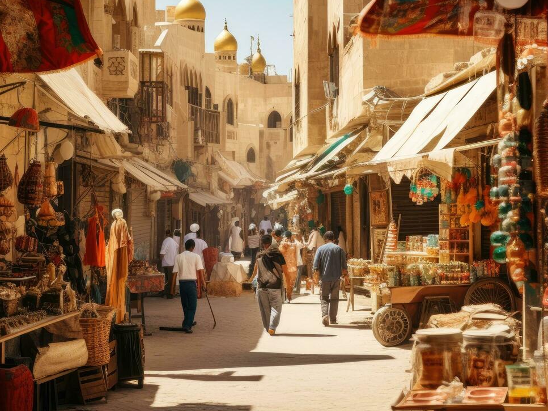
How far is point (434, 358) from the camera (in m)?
4.76
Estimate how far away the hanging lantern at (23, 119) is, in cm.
961.7
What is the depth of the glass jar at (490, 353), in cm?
468.8
